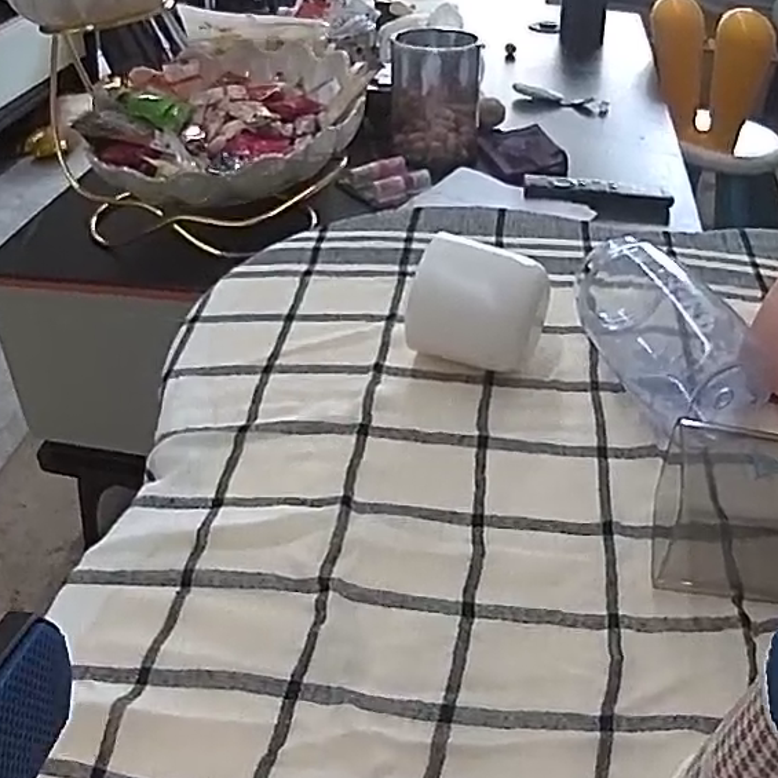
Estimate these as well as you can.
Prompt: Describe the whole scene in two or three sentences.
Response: A cream cloth with dark checked lines covers the near surface, with a white cylindrical object lying on its side and clear plastic containers at the right. Behind it, a dark tabletop holds a scalloped bowl of wrapped sweets on a gold wire stand, a clear jar and a dark remote control. Part of a chair with two rounded orange-yellow uprights shows at the upper right.

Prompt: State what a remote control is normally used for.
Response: It is used to operate a device such as a television from a distance.

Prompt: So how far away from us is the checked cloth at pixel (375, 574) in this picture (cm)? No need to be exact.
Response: From the lens, the checked cloth at pixel (375, 574) is about 36 cm away.

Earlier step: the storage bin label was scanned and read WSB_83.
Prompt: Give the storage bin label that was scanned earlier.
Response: WSB_83

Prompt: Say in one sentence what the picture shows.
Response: The picture shows household items on and around a table, seen from above a checked cloth.

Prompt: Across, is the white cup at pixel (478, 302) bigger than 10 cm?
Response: No.

